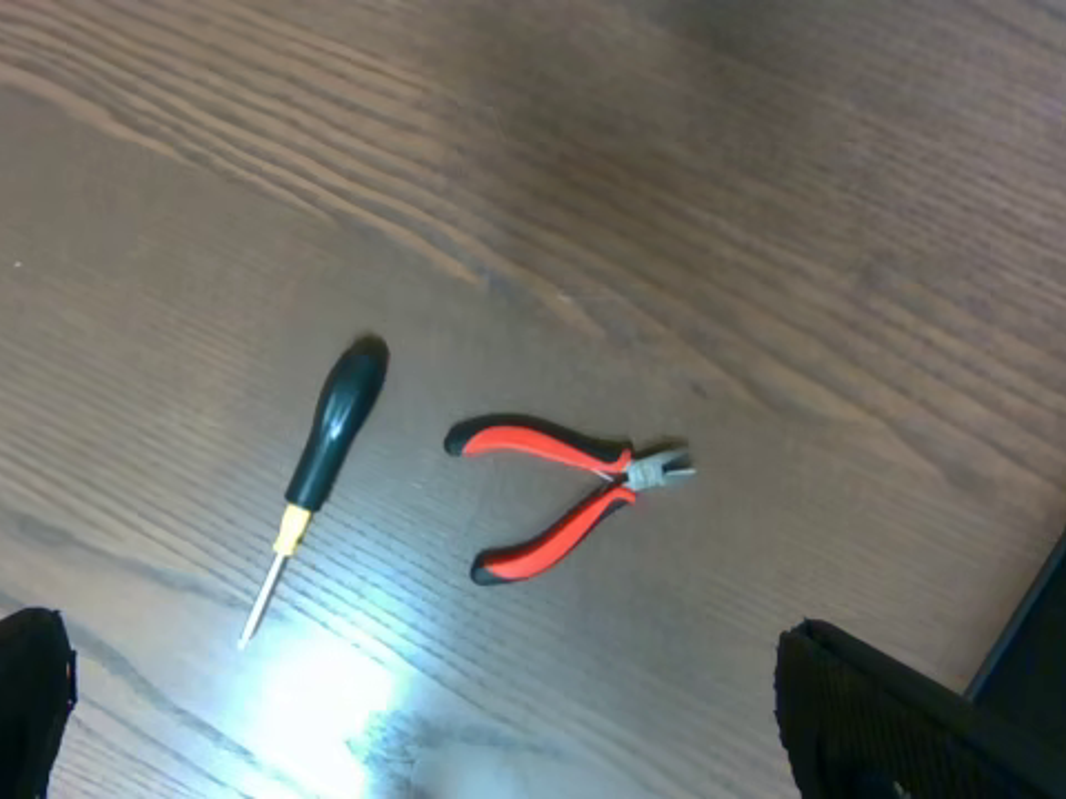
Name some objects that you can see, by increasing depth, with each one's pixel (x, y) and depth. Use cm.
- red and black pliers: [625, 473]; 32.2 cm
- black screwdriver: [354, 385]; 32.4 cm

